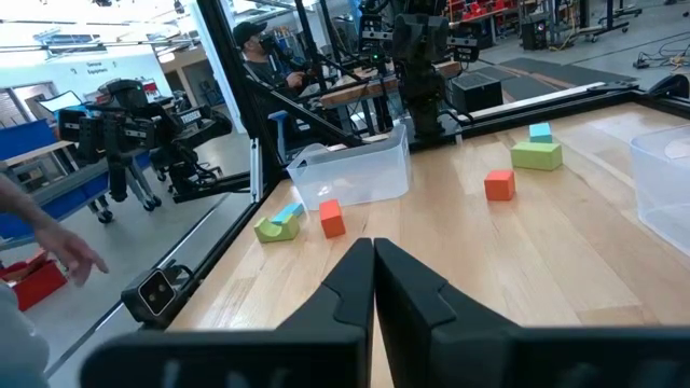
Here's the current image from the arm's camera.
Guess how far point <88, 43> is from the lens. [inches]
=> ~172.5 inches
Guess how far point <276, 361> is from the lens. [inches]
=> ~1.4 inches
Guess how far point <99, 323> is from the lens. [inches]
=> ~78.5 inches
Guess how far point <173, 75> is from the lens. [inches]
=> ~189.0 inches
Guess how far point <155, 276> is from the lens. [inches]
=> ~16.6 inches
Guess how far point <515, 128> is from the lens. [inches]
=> ~26.5 inches
